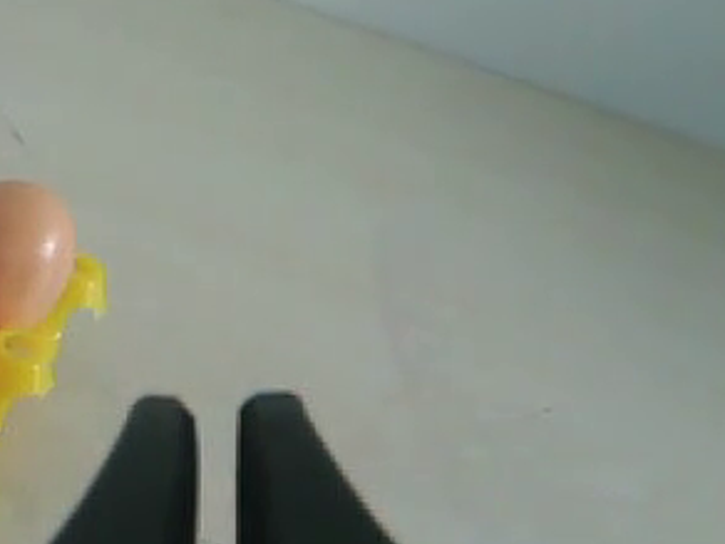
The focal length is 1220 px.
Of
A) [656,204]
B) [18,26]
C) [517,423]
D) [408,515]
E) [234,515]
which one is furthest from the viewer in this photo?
[656,204]

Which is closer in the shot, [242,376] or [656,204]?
[242,376]

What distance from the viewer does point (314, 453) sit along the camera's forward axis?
0.333ft

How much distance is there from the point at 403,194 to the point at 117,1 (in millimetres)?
179

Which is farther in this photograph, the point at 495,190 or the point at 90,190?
the point at 495,190

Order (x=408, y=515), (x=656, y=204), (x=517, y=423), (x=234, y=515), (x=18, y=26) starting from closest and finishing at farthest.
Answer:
(x=234, y=515) → (x=408, y=515) → (x=517, y=423) → (x=18, y=26) → (x=656, y=204)

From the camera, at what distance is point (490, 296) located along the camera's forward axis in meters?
0.528

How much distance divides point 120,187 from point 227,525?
0.381 meters

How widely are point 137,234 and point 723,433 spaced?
246 mm

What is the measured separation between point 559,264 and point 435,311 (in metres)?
0.092

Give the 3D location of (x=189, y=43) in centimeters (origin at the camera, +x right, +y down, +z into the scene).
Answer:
(-8.5, -11.4, 59.8)

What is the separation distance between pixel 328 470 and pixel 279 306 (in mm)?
366

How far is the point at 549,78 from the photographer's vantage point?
71.1cm

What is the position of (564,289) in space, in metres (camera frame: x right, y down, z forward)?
(0.088, 0.007, 0.554)

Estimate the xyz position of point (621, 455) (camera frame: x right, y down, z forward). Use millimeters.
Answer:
(95, 67, 479)

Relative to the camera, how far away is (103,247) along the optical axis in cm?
44.7

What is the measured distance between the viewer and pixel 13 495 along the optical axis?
34.8 cm

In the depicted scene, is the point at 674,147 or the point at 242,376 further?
the point at 674,147

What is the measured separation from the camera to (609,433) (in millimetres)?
486

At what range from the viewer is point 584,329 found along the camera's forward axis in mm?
535

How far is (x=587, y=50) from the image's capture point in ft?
2.295

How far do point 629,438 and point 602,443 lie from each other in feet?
0.049

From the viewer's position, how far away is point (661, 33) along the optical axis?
69.3cm
